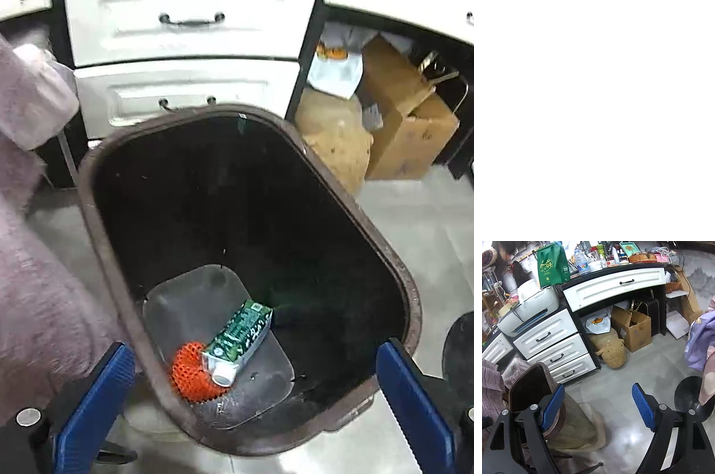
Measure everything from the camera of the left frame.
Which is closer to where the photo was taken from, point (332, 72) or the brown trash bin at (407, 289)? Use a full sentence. Of the two, point (332, 72) and the brown trash bin at (407, 289), the one nearest the camera is the brown trash bin at (407, 289).
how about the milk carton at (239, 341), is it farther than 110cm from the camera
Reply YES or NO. NO
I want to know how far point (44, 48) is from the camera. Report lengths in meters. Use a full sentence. The depth of point (44, 48) is 0.496m.
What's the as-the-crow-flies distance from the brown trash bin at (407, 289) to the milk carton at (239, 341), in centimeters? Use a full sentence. The milk carton at (239, 341) lies at a distance from the brown trash bin at (407, 289) of about 28.9cm.
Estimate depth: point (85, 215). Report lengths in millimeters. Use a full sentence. From the lens, point (85, 215) is about 249mm away.
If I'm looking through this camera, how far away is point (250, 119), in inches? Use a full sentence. From the lens, point (250, 119) is about 13.6in away.
